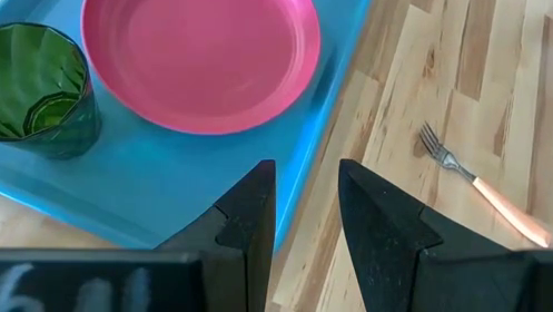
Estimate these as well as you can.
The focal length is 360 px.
Operator: In the image, is the fork at (522, 221) down or up with respect to the round pink-red plate at (203, 31)?
Robot: Down
Operator: which way does the round pink-red plate at (203, 31) need to move to get to the fork at (522, 221)? left or right?
Robot: Right
Operator: Is 0.49 meters of forward travel too little to carry the fingertips to the point where they line up with the fork at (522, 221)?
Robot: No
